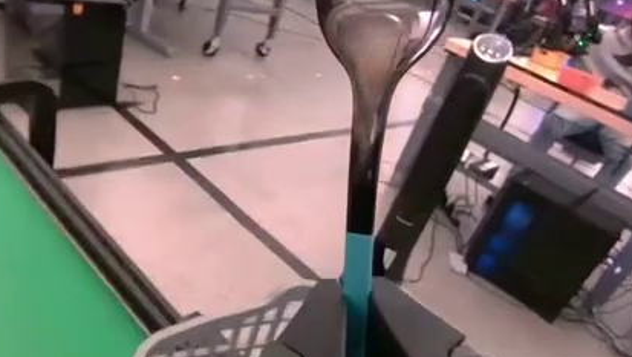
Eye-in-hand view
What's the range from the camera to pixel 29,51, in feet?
6.8
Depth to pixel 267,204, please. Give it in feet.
6.9
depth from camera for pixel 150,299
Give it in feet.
1.3
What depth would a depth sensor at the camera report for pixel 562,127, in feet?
8.3
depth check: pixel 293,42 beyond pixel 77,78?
Yes
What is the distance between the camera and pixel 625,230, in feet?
6.9
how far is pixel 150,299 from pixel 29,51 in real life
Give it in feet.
6.9
